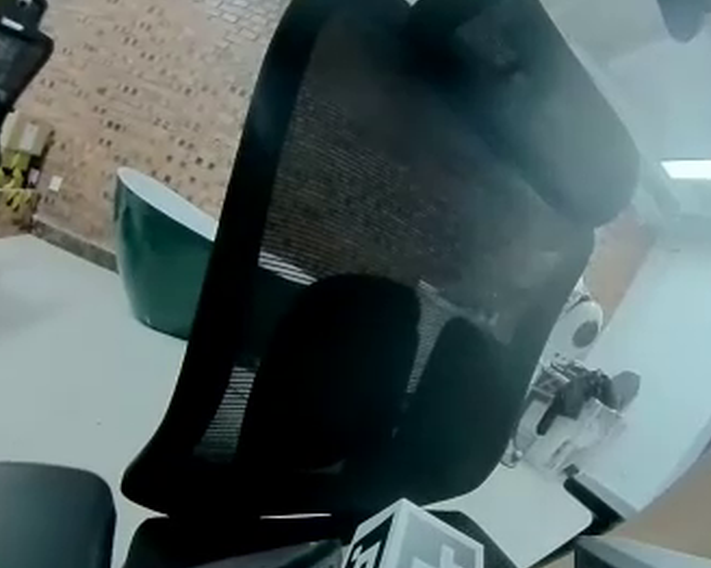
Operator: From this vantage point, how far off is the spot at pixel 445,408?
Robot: Roughly 38.4 centimeters.
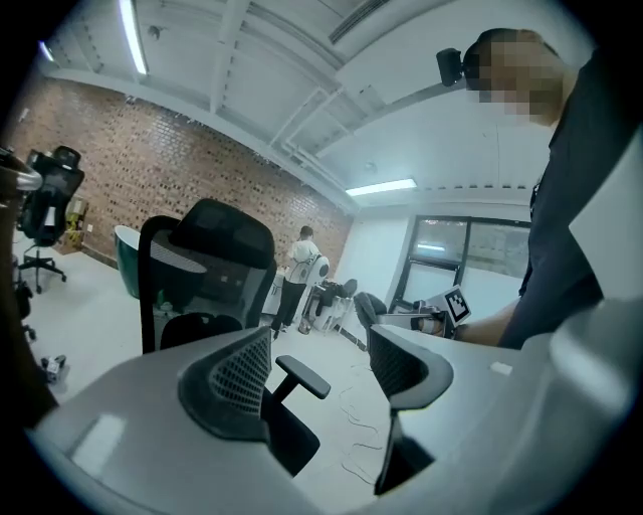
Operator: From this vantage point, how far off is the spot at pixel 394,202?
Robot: Roughly 276.7 centimeters.
